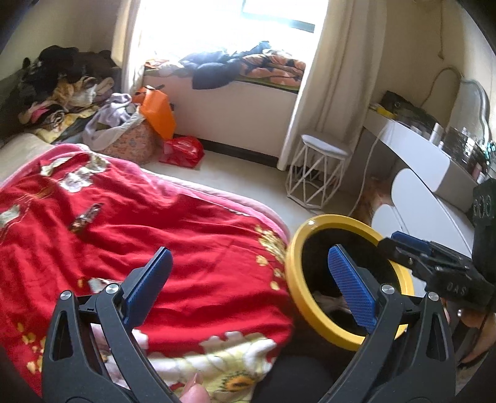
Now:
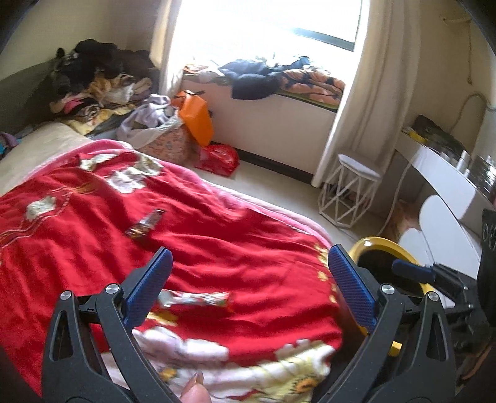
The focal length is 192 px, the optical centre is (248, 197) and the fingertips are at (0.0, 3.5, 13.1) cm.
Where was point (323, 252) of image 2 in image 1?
[267, 235]
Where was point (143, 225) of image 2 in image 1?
[82, 219]
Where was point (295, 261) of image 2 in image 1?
[230, 245]
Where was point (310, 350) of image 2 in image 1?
[244, 344]
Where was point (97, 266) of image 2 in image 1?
[48, 261]
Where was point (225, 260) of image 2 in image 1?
[154, 247]
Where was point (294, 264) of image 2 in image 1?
[229, 248]
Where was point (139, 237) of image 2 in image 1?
[78, 231]
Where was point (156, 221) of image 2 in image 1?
[94, 214]
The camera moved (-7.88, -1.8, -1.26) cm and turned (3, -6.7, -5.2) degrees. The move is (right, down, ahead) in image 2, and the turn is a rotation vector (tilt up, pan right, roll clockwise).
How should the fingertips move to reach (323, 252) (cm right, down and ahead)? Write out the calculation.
In image 1: (267, 235)
Lens distortion: too large to triangulate
Depth by eye: about 32.8 cm
Right of the camera: about 14.2 cm
Down from the camera: about 10.4 cm
Offset = (right, down, depth) - fingertips = (14.2, 10.4, 32.8) - (0.0, 3.5, 13.1) = (14.2, 6.9, 19.7) cm
Is that point where the fingertips would close? no
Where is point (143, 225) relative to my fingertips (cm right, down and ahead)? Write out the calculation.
In image 1: (82, 219)
Lens distortion: too large to triangulate
Depth by eye: about 25.3 cm
Right of the camera: about -15.7 cm
Down from the camera: about 4.1 cm
Offset = (right, down, depth) - fingertips = (-15.7, 4.1, 25.3) - (0.0, 3.5, 13.1) = (-15.7, 0.6, 12.2) cm
Is that point where the fingertips would close? no
